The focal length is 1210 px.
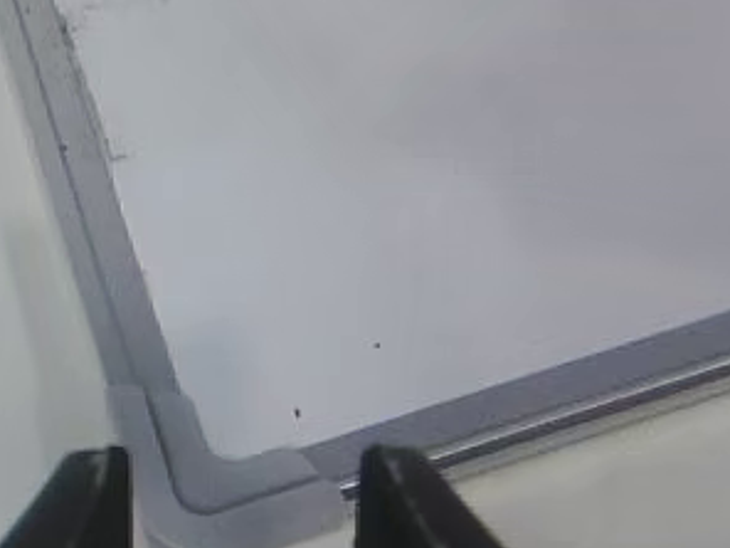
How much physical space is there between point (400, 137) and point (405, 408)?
8.0 centimetres

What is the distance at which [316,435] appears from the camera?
1.009 ft

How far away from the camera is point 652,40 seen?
367 millimetres

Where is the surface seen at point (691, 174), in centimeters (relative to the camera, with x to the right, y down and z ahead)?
(8.9, -2.8, 34.9)

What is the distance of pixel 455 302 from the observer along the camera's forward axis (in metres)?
0.325

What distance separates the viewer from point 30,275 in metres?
0.320

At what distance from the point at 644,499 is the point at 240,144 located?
140mm

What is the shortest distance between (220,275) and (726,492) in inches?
5.38

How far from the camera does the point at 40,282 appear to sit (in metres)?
0.319

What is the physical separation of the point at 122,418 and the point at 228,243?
5.6 cm

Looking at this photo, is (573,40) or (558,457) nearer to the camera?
(558,457)

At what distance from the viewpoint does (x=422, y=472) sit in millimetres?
112

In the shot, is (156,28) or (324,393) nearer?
(324,393)

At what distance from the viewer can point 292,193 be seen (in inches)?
13.18

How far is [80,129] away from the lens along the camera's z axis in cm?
33.9

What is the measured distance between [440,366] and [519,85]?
0.299 feet

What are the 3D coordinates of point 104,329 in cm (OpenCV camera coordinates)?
(-6.8, 1.5, 31.5)

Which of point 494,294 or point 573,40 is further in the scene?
point 573,40

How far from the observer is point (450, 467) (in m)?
0.310

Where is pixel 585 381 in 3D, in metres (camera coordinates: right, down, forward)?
(0.055, 0.027, 0.320)

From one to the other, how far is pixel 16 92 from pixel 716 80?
0.665 ft
